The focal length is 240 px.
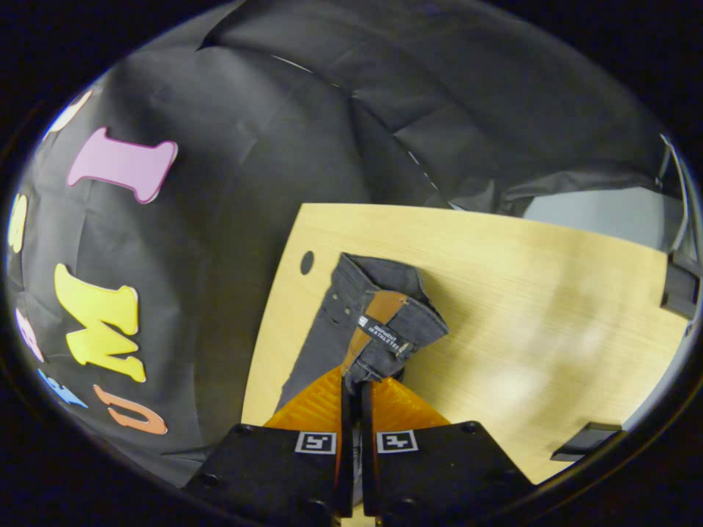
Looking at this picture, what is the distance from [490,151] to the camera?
63.5 cm

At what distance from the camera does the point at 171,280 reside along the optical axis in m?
0.432

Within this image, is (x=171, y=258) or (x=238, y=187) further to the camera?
(x=238, y=187)

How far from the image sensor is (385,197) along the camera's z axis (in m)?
0.742

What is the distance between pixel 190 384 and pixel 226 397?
14.7 centimetres

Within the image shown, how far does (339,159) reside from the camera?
1.955 ft

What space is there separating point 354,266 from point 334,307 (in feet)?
0.281

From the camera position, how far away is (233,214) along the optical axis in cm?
50.6

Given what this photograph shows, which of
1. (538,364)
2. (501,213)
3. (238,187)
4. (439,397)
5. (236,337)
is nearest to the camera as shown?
(538,364)

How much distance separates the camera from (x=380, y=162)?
27.04 inches

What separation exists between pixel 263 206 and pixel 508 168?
86.8 cm

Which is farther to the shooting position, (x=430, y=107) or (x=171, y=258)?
(x=430, y=107)

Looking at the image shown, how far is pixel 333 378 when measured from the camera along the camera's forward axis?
4.64 inches

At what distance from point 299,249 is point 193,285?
11.24 inches

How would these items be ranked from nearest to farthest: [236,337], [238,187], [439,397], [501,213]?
[439,397]
[238,187]
[236,337]
[501,213]

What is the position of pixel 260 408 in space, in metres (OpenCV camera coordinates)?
(-0.279, 0.496, 0.542)

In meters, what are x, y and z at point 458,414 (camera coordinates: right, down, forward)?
(0.116, 0.185, 0.183)

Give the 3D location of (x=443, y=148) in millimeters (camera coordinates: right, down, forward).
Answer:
(320, -460, 689)

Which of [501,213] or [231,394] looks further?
[501,213]

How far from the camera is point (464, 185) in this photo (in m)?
0.839

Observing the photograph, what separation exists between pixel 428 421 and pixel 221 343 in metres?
0.645

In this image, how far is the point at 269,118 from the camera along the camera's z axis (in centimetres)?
46.2

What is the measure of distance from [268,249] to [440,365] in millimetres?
516
